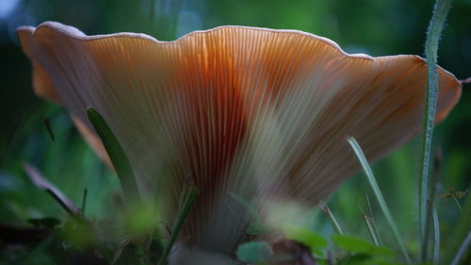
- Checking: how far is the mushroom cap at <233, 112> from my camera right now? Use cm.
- 12.6 cm
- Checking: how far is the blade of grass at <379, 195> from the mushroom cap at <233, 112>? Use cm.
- 3.7 cm
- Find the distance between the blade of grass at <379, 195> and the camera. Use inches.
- 4.4 in
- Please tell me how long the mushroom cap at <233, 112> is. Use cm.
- 9.3 cm
